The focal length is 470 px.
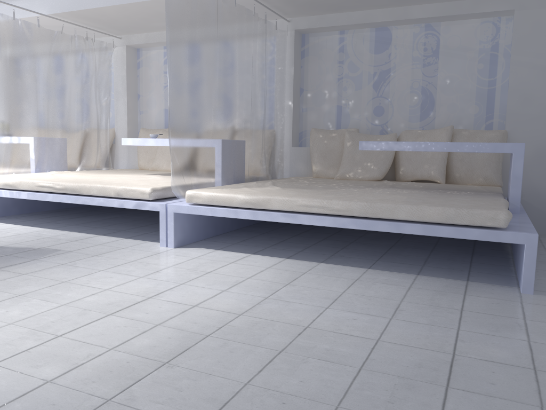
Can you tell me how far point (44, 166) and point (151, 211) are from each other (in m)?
1.19

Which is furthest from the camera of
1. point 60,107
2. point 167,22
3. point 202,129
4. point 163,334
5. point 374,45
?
point 60,107

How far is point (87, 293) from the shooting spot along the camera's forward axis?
7.23 ft

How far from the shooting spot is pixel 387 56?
4641 millimetres

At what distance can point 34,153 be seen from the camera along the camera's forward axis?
472 cm

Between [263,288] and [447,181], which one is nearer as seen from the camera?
[263,288]

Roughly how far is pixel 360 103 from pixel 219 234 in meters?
2.11

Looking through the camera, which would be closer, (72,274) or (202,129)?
(72,274)

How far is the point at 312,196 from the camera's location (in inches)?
113

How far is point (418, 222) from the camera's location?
259 cm

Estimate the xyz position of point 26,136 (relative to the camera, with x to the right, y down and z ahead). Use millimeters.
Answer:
(-2432, -677, 4674)

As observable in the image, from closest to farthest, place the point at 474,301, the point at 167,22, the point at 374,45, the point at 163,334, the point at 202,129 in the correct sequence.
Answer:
the point at 163,334 → the point at 474,301 → the point at 167,22 → the point at 202,129 → the point at 374,45

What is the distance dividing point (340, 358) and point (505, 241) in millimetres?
1254

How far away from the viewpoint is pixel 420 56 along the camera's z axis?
4.52 m

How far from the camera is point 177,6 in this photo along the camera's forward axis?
313 cm

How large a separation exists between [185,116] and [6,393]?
2325mm

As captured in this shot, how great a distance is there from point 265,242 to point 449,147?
1439 millimetres

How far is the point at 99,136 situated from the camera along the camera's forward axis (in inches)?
221

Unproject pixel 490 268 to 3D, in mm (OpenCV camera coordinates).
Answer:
(1305, 378, 2832)

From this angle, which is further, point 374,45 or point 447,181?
point 374,45

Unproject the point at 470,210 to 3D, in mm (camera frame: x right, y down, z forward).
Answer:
(1008, 29, 2419)

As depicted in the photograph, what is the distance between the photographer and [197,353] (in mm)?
1590

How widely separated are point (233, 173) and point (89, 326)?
2.31 meters
